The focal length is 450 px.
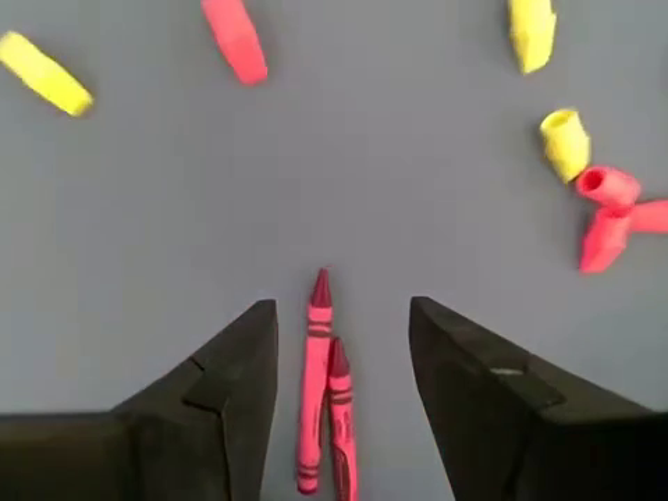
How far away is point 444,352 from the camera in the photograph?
0.282ft

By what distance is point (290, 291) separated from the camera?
16.3 centimetres

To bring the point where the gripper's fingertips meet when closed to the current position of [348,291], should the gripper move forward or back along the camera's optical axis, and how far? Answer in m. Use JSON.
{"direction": "forward", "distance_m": 0.056}

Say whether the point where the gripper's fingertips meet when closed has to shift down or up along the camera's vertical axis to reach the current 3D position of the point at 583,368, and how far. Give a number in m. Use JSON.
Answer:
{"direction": "down", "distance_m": 0.029}

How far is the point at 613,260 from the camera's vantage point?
0.179 metres

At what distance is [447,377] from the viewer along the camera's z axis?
0.279ft

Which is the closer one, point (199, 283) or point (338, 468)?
point (199, 283)

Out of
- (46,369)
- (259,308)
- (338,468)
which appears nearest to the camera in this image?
(259,308)

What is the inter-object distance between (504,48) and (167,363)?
160 mm

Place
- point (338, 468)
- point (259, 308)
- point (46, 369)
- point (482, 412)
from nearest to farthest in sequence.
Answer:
point (482, 412) < point (259, 308) < point (46, 369) < point (338, 468)

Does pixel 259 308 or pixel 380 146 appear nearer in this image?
pixel 259 308

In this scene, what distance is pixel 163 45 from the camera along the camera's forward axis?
5.36 inches

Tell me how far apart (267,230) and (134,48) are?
71 millimetres

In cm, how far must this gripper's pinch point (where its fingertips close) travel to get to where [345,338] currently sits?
6.3

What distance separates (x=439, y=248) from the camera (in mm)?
167

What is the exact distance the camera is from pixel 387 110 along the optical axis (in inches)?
5.98

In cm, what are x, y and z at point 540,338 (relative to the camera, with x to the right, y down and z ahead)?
(8.0, 3.4, 18.3)

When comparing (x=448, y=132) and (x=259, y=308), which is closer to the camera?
(x=259, y=308)

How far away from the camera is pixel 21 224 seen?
0.468 feet

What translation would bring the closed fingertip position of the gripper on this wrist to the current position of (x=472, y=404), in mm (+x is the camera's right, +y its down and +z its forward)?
(21, 7, -33)

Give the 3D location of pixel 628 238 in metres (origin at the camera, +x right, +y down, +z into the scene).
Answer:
(0.110, -0.004, 0.177)

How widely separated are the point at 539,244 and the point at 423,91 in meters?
0.071

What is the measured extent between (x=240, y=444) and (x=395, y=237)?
0.354 feet

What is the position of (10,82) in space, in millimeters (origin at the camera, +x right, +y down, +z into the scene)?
(-100, -52, 132)

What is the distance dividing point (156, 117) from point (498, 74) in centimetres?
11.3

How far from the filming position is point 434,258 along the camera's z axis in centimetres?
16.8

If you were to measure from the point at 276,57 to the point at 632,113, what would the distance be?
12.5cm
